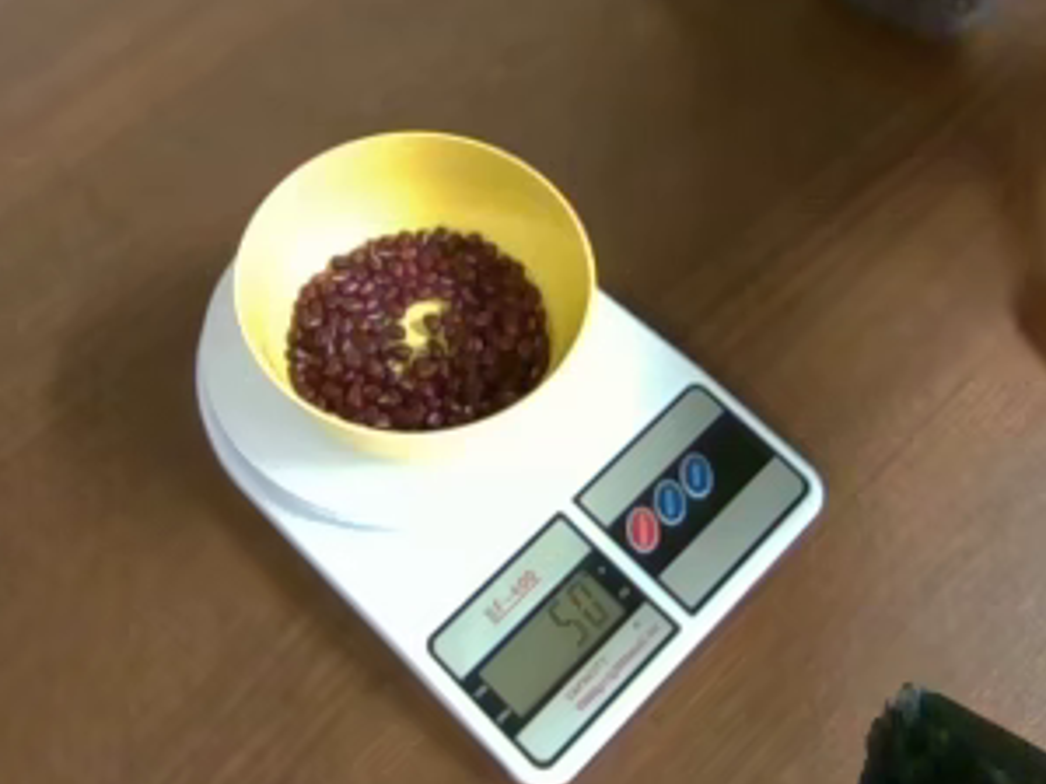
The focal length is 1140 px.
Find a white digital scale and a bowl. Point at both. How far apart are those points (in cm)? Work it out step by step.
White digital scale: pixel (543, 565), depth ~ 39.0 cm
Bowl: pixel (411, 180), depth ~ 41.7 cm
Offset across the image ~ 14.3 cm
Depth offset = 41.7 - 39.0 = 2.7 cm
Distance = sqrt(offset across the image**2 + depth offset**2) = sqrt(14.3**2 + 2.7**2) = 14.6 cm
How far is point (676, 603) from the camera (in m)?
0.386
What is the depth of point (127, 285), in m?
0.487
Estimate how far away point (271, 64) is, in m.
0.547
